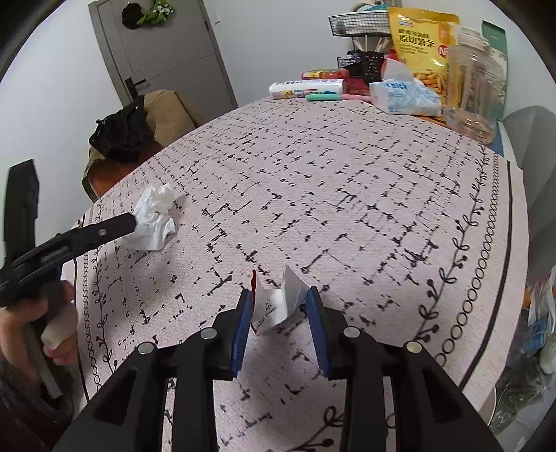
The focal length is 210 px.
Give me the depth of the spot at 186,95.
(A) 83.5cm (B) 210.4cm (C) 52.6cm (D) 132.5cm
(D)
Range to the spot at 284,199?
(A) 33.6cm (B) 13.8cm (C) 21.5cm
(C)
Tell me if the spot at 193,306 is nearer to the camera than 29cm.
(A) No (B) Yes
(B)
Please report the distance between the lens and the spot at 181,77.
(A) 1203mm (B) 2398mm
(A)
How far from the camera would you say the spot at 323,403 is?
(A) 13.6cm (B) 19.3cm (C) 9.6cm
(C)
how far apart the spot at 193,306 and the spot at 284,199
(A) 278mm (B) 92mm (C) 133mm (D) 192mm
(C)
